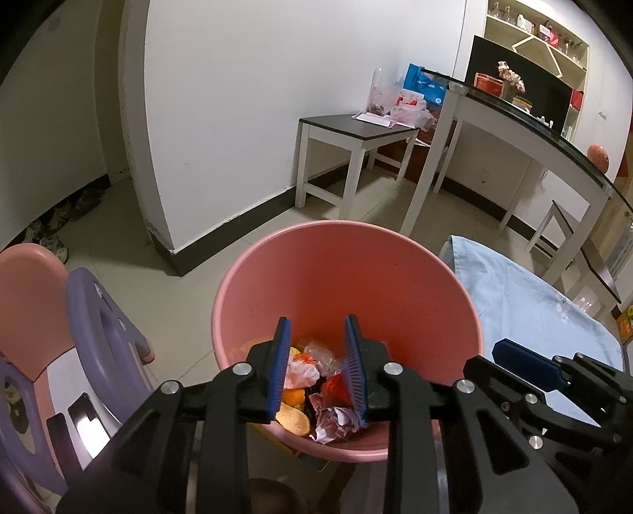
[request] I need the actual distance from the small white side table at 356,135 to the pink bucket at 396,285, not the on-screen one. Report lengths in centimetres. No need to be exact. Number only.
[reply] 76
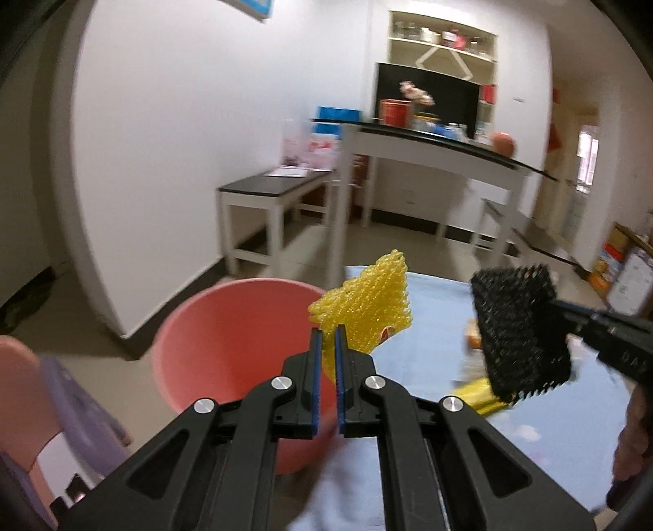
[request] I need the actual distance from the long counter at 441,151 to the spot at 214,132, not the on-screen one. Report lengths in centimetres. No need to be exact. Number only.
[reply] 88
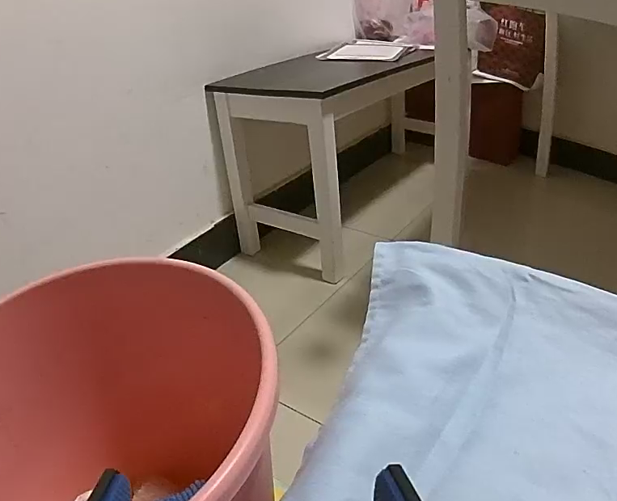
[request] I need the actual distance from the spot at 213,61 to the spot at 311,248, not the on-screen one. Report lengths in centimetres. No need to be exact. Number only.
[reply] 54
